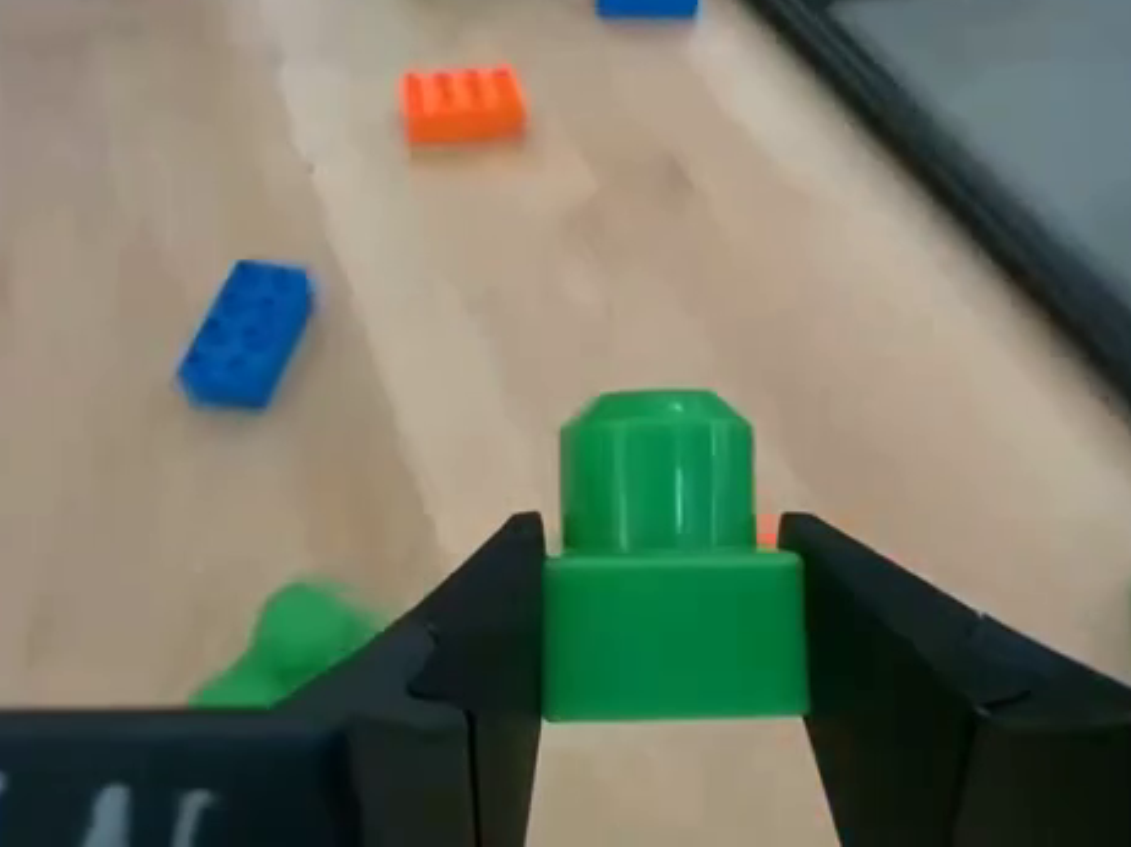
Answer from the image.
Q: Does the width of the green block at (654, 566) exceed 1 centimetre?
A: yes
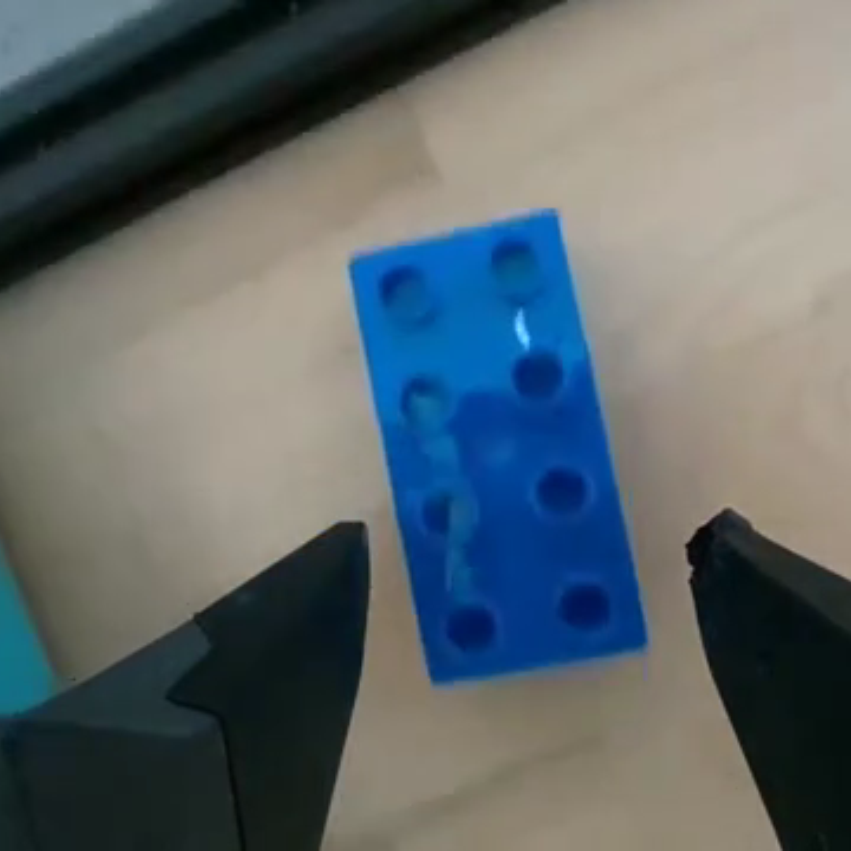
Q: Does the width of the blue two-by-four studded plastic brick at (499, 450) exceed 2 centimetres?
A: yes
